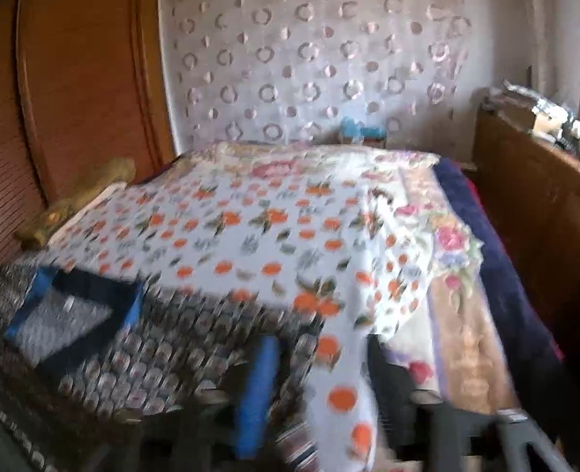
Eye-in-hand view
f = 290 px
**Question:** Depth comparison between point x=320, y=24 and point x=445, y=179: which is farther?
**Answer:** point x=320, y=24

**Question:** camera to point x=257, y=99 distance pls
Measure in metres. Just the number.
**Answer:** 2.09

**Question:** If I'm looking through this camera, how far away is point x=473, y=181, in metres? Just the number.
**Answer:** 1.83

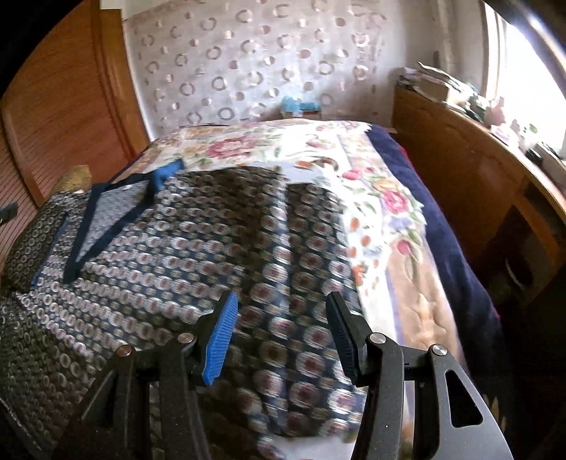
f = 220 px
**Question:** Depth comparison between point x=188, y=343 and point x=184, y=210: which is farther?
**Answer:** point x=184, y=210

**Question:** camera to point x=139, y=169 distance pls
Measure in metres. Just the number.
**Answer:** 0.89

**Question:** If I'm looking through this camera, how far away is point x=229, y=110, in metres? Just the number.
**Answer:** 1.70

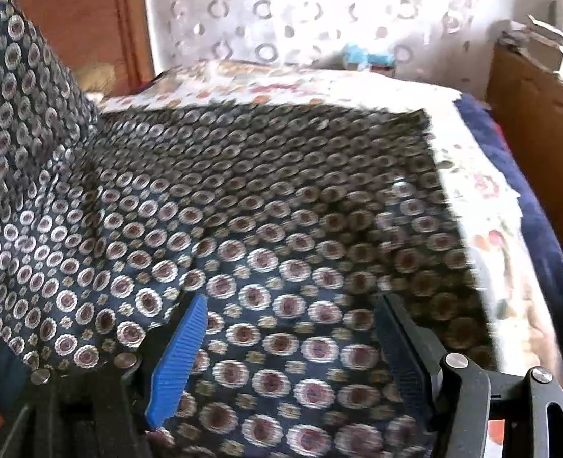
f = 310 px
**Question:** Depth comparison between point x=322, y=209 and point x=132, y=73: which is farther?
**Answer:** point x=132, y=73

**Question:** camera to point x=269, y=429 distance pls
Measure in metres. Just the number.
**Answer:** 0.13

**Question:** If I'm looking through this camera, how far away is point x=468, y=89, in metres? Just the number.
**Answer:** 1.73

